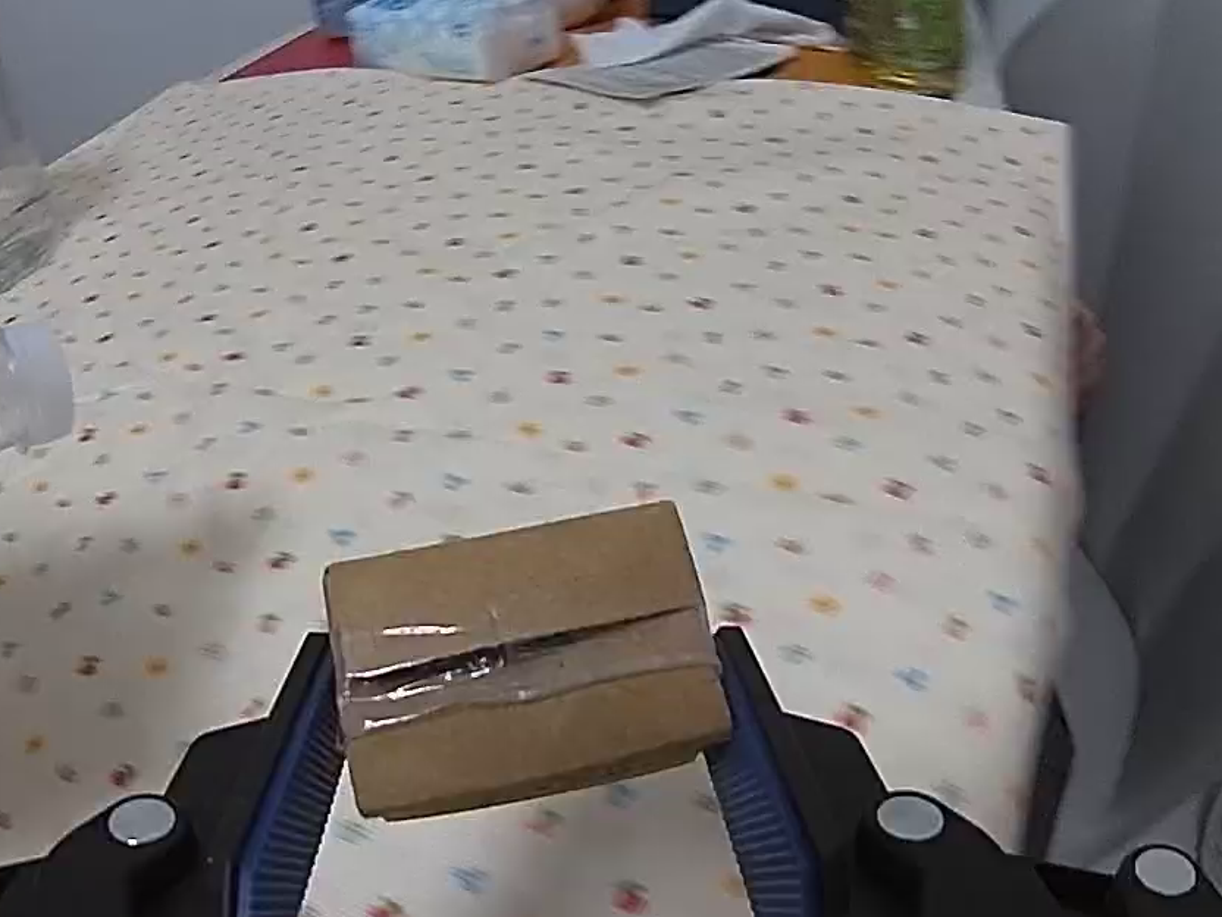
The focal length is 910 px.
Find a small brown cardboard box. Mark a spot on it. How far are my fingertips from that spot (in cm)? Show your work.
Where the fingertips would meet: pixel (526, 666), depth ≈ 12.9 cm
Small brown cardboard box: pixel (528, 660), depth ≈ 10.3 cm
Forward = object depth − fingertip depth = 10.3 − 12.9 = -2.6 cm
Right of the fingertips ≈ 0.0 cm
Down from the fingertips ≈ -0.8 cm
Total distance = √(forward² + right² + down²) = √((-2.6)² + 0.0² + (-0.8)²) = 2.7 cm
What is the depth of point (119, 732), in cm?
23.6
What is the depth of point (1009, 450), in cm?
28.0
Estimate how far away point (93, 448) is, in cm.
34.4
